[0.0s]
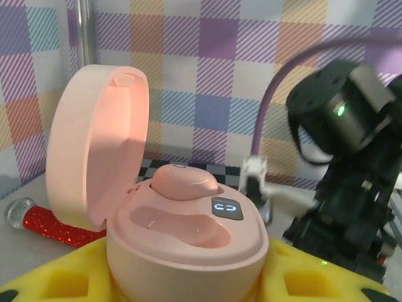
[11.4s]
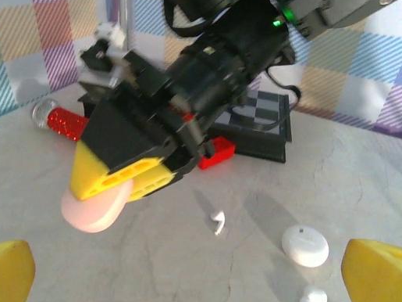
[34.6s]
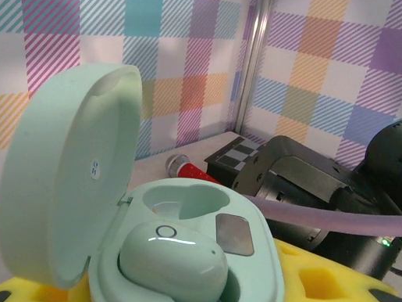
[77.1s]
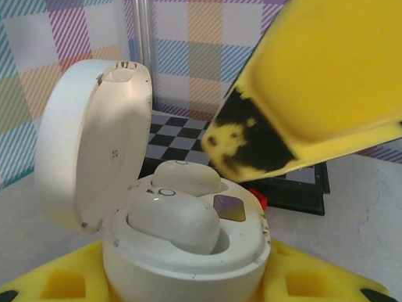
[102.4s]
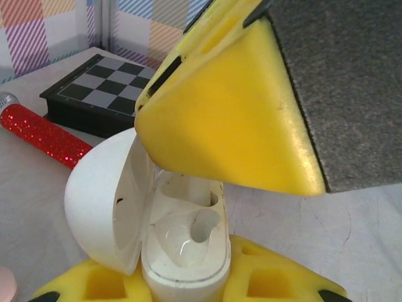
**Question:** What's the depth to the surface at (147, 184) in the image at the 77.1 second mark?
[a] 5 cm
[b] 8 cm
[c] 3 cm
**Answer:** [b] 8 cm

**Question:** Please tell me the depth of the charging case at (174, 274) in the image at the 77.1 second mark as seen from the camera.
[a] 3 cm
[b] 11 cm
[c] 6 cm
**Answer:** [c] 6 cm

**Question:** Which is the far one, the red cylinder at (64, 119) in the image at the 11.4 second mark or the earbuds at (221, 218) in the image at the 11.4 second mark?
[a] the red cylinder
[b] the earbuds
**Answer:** [a] the red cylinder

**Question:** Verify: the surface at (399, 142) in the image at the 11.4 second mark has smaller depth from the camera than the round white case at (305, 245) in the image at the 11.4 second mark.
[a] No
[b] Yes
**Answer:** [a] No

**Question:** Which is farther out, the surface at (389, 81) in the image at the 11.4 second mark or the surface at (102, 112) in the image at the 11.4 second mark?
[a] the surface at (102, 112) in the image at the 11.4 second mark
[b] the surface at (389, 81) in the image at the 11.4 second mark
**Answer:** [b] the surface at (389, 81) in the image at the 11.4 second mark

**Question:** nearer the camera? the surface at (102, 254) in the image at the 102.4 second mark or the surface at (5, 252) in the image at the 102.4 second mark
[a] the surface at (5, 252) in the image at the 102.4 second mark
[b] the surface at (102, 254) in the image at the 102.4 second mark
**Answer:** [b] the surface at (102, 254) in the image at the 102.4 second mark

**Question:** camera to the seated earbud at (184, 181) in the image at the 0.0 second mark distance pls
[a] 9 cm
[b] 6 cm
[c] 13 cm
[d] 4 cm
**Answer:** [a] 9 cm

